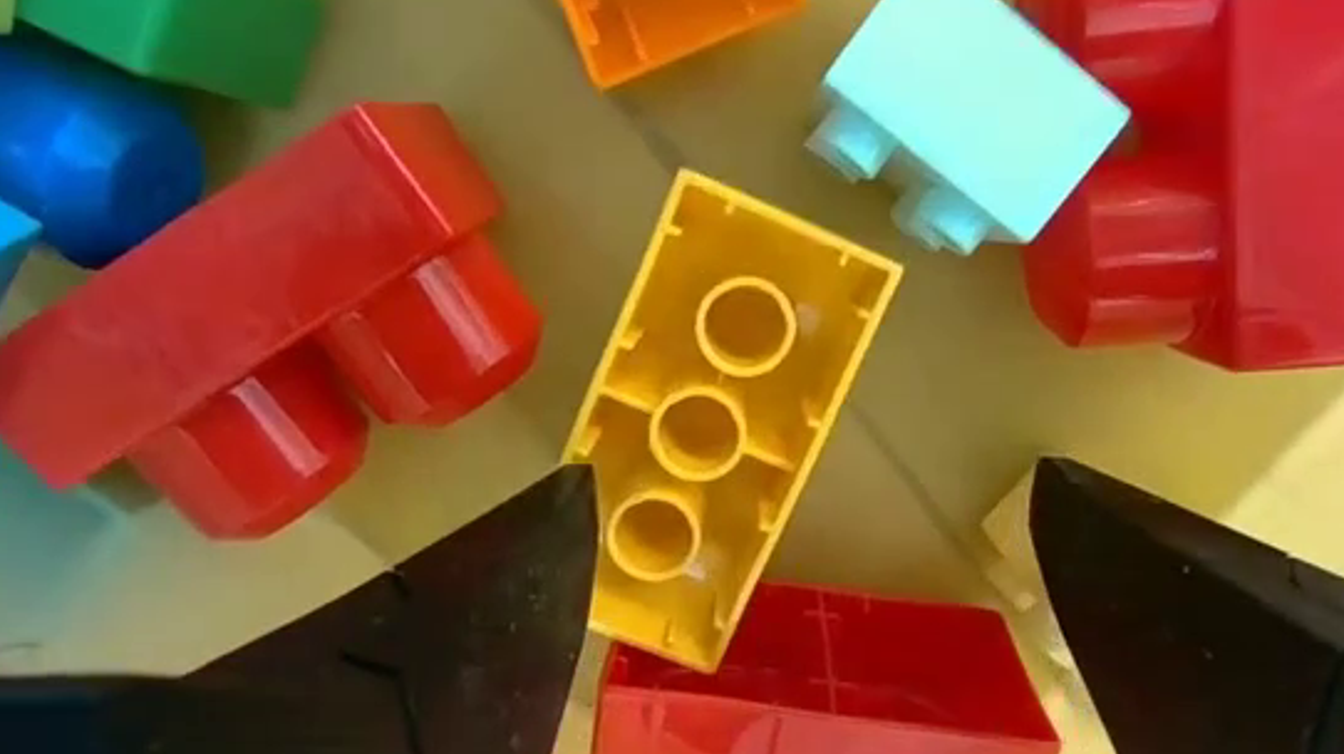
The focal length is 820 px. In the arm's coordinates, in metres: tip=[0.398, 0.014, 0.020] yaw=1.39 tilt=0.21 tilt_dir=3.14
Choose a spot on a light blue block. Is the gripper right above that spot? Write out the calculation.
Light blue block: at (8, 239)
Spot straight below the gripper: (827, 458)
Error right in the image ≈ -0.094 m
Error up in the image ≈ 0.036 m
Image right, in the arm's axes = (cos(yaw), sin(yaw)) = (cos(1.39), sin(1.39)) = (0.180, 0.984)
Image up, in the arm's axes = (-sin(yaw), cos(yaw)) = (-0.984, 0.180)
Move = error right * image right + error up * image up = -0.094 * (0.180, 0.984) + 0.036 * (-0.984, 0.180) = (-0.052, -0.086) m
Target = tip + move = (0.398, 0.014) + (-0.052, -0.086) = (0.346, -0.072) m
Distance to move = sqrt((-0.052)^2 + (-0.086)^2) = 0.100 m
Lined up (within 0.02 m)? 0.100 >= 0.02, so no
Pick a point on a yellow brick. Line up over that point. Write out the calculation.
Yellow brick: at (757, 296)
Spot straight below the gripper: (827, 458)
Error right in the image ≈ -0.010 m
Error up in the image ≈ 0.029 m
Image right, in the arm's axes = (cos(yaw), sin(yaw)) = (cos(1.39), sin(1.39)) = (0.180, 0.984)
Image up, in the arm's axes = (-sin(yaw), cos(yaw)) = (-0.984, 0.180)
Move = error right * image right + error up * image up = -0.010 * (0.180, 0.984) + 0.029 * (-0.984, 0.180) = (-0.030, -0.005) m
Target = tip + move = (0.398, 0.014) + (-0.030, -0.005) = (0.368, 0.009) m
Distance to move = sqrt((-0.030)^2 + (-0.005)^2) = 0.030 m
Lined up before moving (within 0.02 m)? 0.030 >= 0.02, so no
